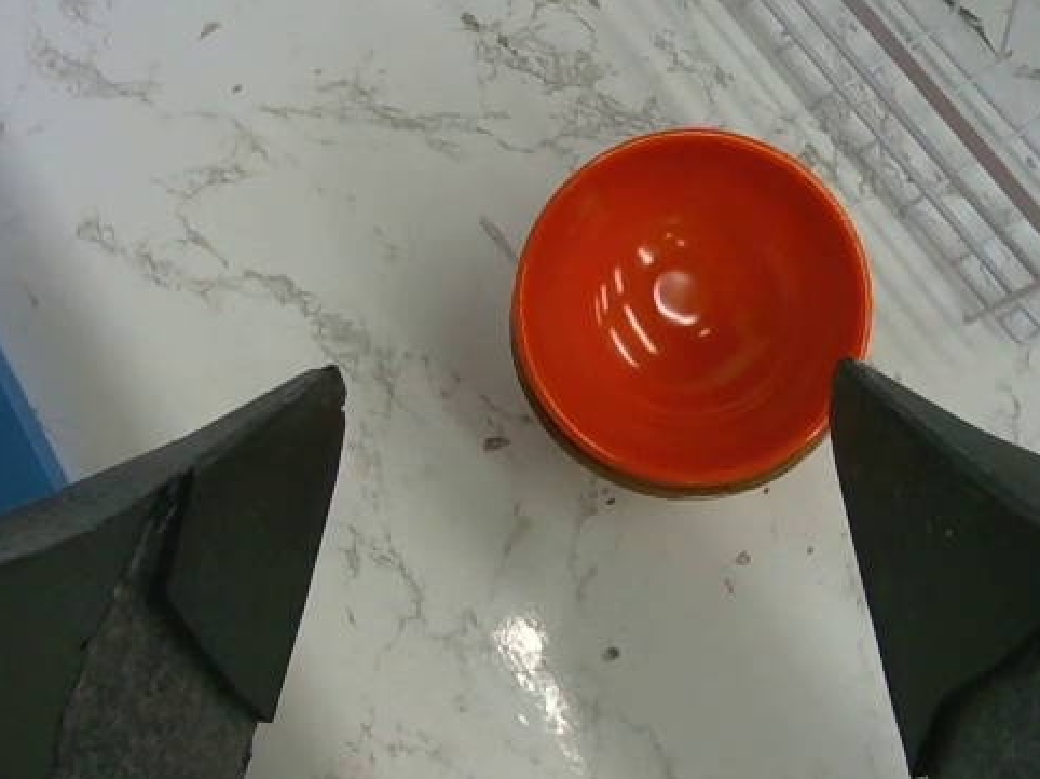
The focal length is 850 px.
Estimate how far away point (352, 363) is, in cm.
36.4
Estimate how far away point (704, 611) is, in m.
0.332
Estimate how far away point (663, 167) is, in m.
0.270
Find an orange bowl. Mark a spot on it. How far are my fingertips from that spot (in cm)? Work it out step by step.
Where the fingertips would meet: at (583, 382), depth ~ 14.9 cm
Orange bowl: at (693, 294), depth ~ 28.9 cm
Forward = object depth - fingertip depth = 28.9 - 14.9 = 14.0 cm
Right of the fingertips ~ 3.6 cm
Down from the fingertips ~ -1.3 cm
Straight-line distance = sqrt(forward**2 + right**2 + down**2) = sqrt(14.0**2 + 3.6**2 + (-1.3)**2) = 14.5 cm
